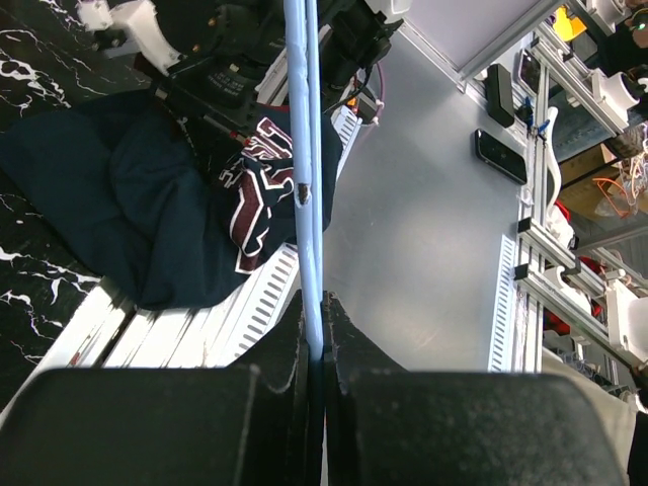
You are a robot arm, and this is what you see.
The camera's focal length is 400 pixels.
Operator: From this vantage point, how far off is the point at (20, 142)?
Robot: About 35.9 centimeters.
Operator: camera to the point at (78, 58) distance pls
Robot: About 41.9 centimeters.
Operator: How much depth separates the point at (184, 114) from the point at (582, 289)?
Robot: About 43.6 centimeters.
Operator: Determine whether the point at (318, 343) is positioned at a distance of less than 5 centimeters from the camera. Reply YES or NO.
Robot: NO.
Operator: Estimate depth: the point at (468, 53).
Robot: About 81.8 centimeters.
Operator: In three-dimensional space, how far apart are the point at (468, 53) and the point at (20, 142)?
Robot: About 80.1 centimeters.
